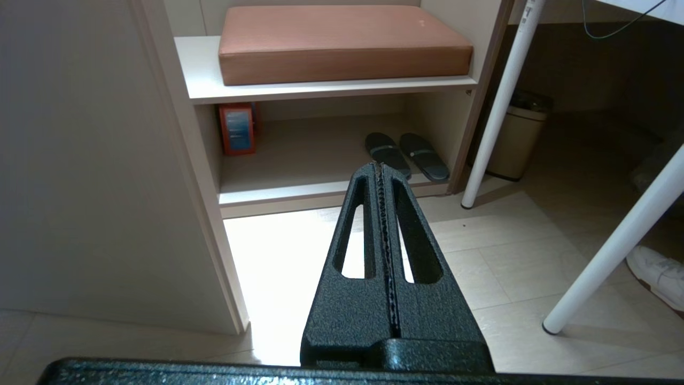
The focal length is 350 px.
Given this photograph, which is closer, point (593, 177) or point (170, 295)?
point (170, 295)

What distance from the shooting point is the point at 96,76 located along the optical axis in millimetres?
428

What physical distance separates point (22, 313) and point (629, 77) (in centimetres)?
261.8

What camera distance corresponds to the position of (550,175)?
54.27 inches

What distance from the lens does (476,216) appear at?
47.07 inches

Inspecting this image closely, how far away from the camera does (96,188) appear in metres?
0.551

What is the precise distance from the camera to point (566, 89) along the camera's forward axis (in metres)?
1.767

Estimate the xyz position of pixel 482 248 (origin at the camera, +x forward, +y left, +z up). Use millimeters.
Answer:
(1091, -434, -169)

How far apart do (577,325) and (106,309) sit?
1.169 m

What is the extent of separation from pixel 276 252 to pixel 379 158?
0.504 m

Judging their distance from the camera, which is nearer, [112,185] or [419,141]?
[112,185]

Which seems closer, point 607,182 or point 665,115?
point 607,182

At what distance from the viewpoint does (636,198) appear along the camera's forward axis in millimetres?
1284

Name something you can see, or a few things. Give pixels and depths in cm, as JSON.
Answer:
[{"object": "bottom shelf", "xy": [298, 187], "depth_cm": 119.0}]

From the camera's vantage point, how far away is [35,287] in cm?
77.0

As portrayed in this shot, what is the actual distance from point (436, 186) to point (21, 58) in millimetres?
1110

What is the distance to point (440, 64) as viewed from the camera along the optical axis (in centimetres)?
99.9

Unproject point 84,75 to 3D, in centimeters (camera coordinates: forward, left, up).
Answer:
(42.8, 32.3, 14.9)
